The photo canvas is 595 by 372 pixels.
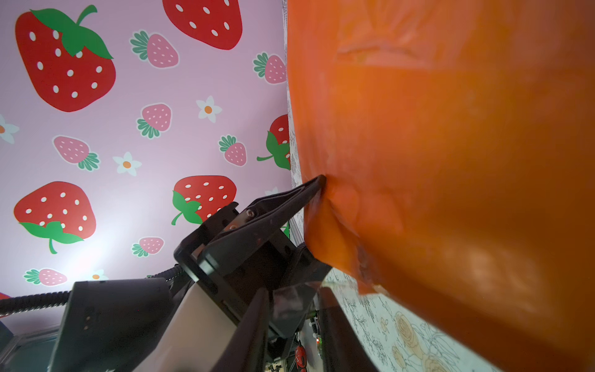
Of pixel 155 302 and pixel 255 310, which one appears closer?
pixel 255 310

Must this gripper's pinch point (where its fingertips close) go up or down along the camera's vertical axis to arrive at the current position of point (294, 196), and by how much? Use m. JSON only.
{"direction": "up", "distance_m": 0.042}

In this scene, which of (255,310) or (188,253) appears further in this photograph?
(188,253)

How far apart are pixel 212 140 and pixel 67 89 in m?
0.325

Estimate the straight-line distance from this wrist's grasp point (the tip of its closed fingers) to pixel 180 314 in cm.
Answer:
7.0

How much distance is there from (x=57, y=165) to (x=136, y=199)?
18.4 cm

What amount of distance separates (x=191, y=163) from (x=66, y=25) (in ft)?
1.170

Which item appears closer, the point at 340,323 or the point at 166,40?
the point at 340,323

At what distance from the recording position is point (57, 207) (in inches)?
22.22

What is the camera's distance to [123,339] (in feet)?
0.480

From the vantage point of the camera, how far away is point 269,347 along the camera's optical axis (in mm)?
137

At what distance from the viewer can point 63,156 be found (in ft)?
1.718

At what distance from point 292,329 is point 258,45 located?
589mm

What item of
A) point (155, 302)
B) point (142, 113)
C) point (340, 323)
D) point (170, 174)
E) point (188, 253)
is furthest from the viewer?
point (170, 174)

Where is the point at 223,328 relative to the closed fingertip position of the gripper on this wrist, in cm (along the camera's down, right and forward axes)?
(3.5, -4.5, 3.6)

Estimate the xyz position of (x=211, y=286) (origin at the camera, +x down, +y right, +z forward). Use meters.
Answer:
(0.064, -0.055, 0.138)

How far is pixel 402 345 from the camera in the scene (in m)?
0.199

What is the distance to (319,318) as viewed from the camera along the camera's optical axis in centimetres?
8.9

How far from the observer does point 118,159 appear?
1.821 ft

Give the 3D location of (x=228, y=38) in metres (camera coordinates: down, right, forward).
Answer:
(-0.333, -0.163, 0.517)

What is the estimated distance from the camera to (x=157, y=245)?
674 millimetres

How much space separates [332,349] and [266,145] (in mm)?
603

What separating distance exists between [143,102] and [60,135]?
0.681ft

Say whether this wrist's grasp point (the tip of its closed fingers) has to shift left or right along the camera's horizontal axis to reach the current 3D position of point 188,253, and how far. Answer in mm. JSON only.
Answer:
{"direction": "left", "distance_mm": 72}

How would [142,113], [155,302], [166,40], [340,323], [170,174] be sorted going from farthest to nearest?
[170,174] → [142,113] → [166,40] → [155,302] → [340,323]

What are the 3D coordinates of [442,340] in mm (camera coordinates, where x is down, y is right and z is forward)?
(107, 108, 151)

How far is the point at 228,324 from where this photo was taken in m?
0.135
